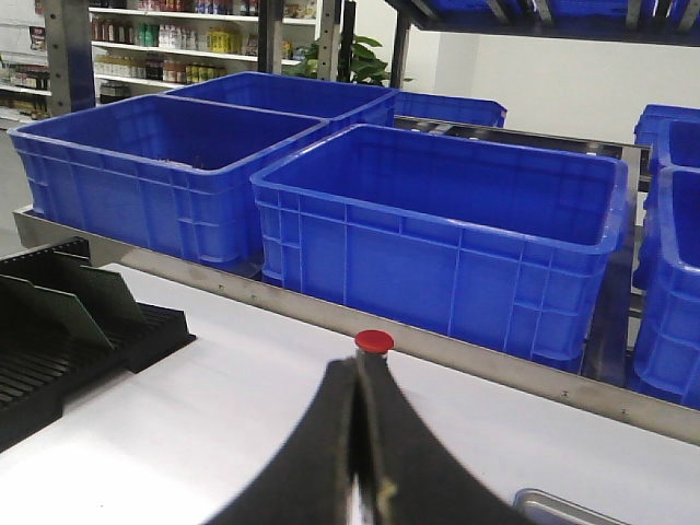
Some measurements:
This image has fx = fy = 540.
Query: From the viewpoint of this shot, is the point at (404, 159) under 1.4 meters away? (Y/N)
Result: Y
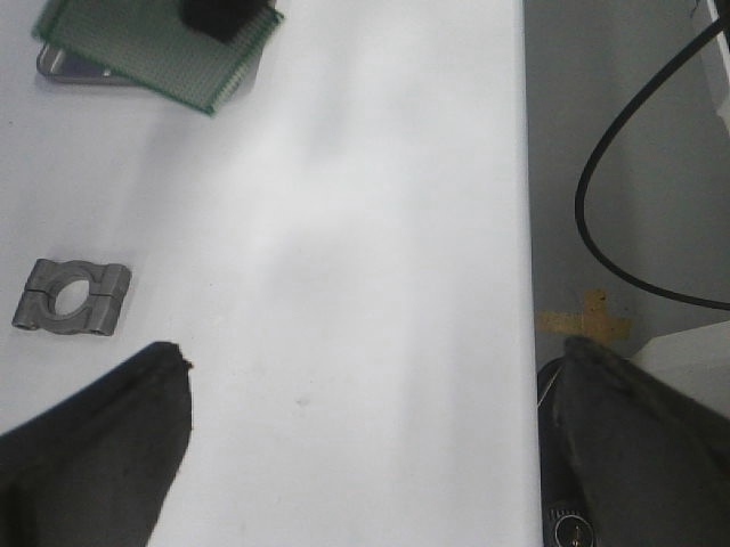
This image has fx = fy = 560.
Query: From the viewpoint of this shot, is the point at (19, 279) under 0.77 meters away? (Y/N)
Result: Y
